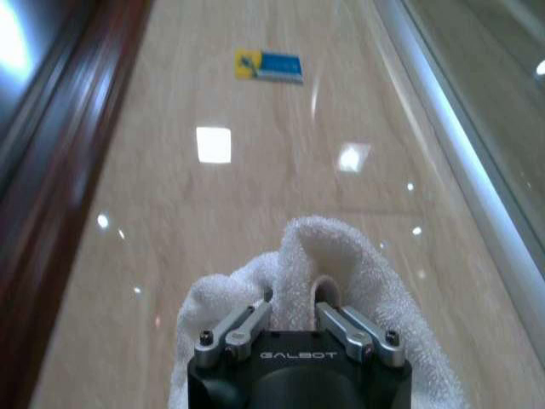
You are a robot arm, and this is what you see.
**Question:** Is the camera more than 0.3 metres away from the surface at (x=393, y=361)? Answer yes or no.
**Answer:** no

